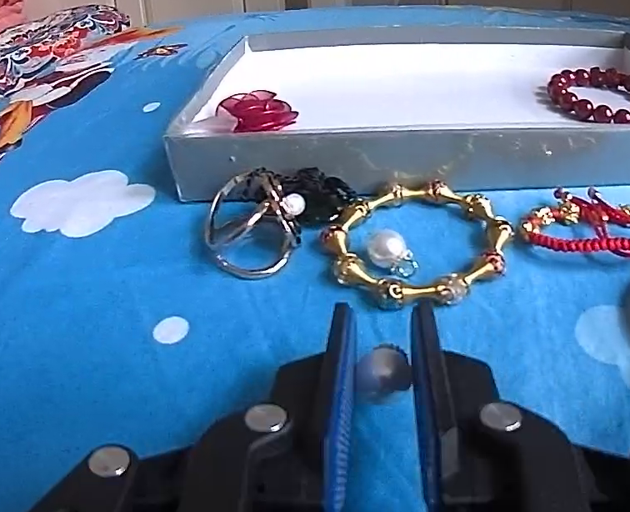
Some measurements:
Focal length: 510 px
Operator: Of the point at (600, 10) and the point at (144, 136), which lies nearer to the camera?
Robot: the point at (144, 136)
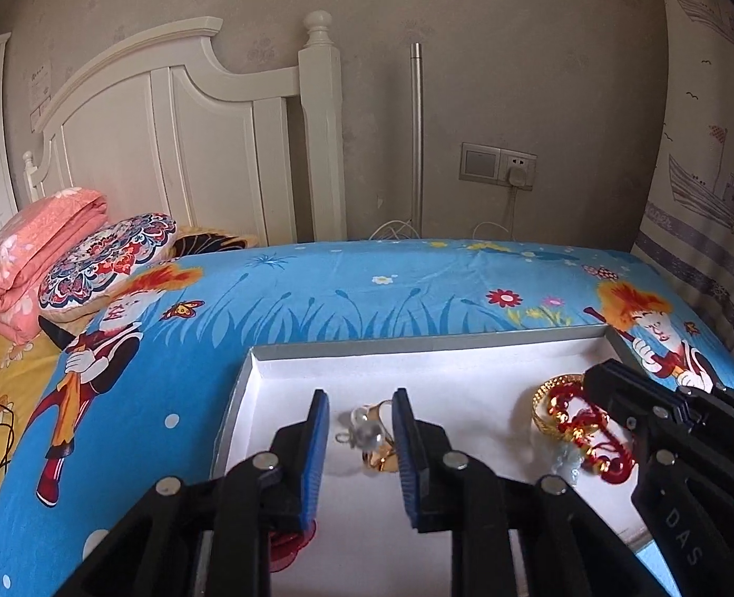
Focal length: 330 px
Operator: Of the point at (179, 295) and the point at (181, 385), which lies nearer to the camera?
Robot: the point at (181, 385)
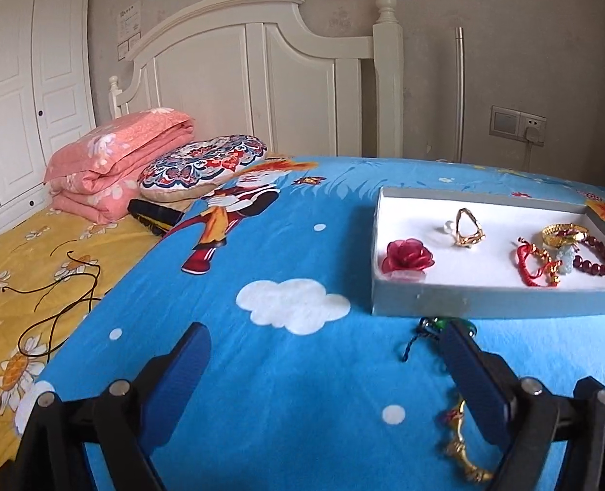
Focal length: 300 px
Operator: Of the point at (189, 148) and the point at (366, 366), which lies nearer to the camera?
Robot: the point at (366, 366)
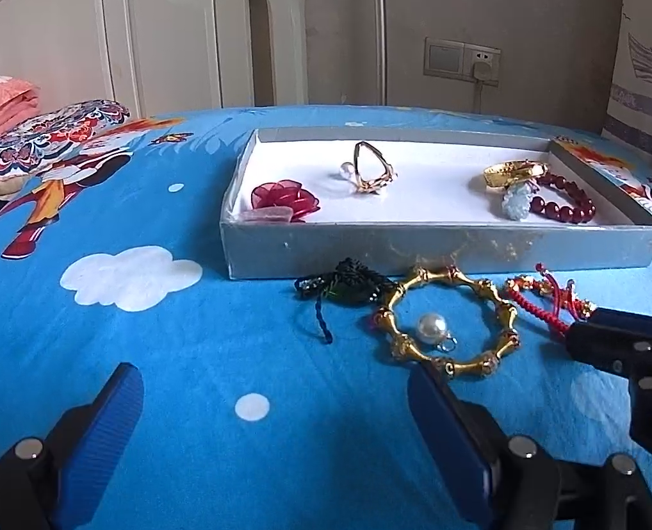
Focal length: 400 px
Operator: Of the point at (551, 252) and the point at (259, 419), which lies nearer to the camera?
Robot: the point at (259, 419)
